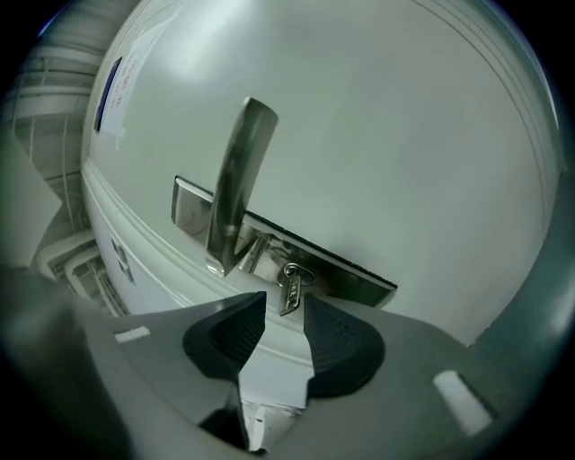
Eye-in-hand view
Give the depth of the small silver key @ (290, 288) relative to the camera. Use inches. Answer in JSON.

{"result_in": 4.9}

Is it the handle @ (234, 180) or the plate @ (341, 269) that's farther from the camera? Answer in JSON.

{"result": "plate"}

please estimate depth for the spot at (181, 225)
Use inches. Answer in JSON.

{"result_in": 6.5}

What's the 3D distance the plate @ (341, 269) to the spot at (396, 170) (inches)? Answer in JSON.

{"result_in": 4.6}

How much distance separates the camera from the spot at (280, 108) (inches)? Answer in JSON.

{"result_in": 4.1}

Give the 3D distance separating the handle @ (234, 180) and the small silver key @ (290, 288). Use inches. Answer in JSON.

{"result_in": 4.2}

